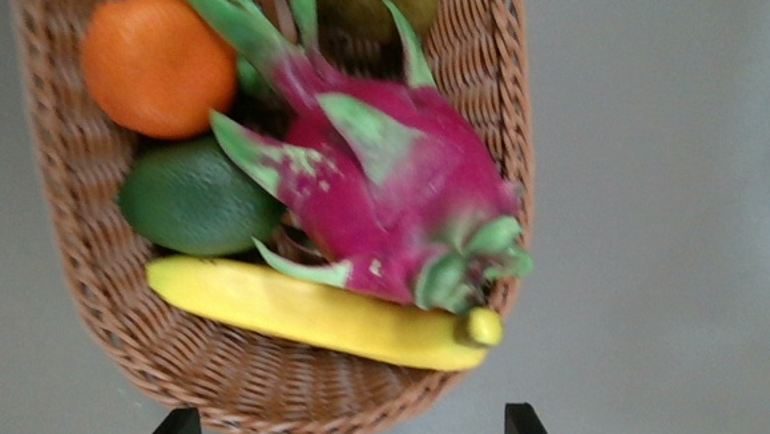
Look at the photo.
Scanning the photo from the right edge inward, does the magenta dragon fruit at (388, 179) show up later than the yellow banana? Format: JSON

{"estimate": "no"}

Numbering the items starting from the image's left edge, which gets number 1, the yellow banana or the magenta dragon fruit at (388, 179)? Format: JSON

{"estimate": "the yellow banana"}

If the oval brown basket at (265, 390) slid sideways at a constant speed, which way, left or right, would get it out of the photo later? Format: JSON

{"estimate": "right"}

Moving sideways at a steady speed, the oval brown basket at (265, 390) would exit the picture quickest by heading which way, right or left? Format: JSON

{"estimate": "left"}

